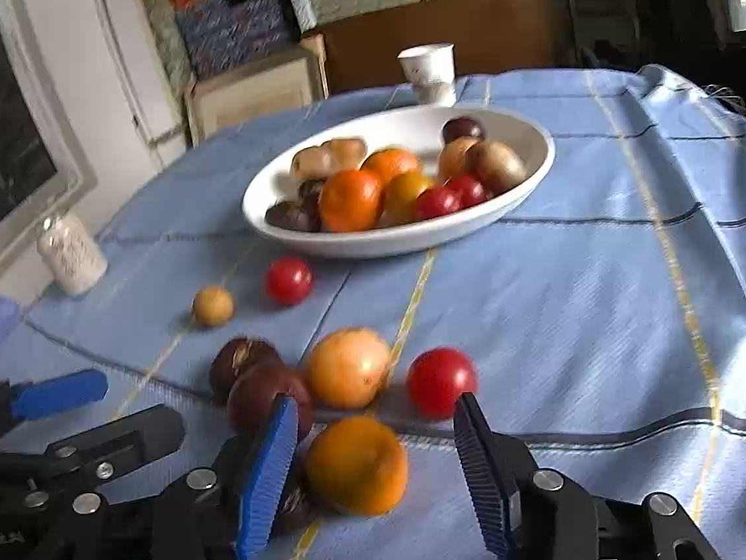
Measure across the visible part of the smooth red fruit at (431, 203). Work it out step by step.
Real span ≈ 2.8 cm
Opposite edges: (414, 207), (459, 197)
Span in the image = √((459 - 414)² + (207 - 197)²) = 46 px
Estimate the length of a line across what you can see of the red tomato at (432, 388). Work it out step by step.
Real span ≈ 3.0 cm
Opposite edges: (415, 407), (464, 355)
Span in the image = √((464 - 415)² + (407 - 355)²) = 71 px
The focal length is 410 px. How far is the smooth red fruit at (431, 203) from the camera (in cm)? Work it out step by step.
Depth = focal length · real span / span in the image = 410 · 2.8 / 46 = 25.0 cm
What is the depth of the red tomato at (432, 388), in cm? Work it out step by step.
Depth = focal length · real span / span in the image = 410 · 3.0 / 71 = 17.3 cm
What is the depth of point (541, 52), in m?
1.040
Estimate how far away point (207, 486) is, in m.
0.073
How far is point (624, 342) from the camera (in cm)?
17.3
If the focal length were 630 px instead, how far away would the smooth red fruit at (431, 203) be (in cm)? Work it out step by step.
Depth = focal length · real span / span in the image = 630 · 2.8 / 46 = 38.3 cm
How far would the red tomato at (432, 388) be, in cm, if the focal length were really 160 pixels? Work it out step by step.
Depth = focal length · real span / span in the image = 160 · 3.0 / 71 = 6.8 cm
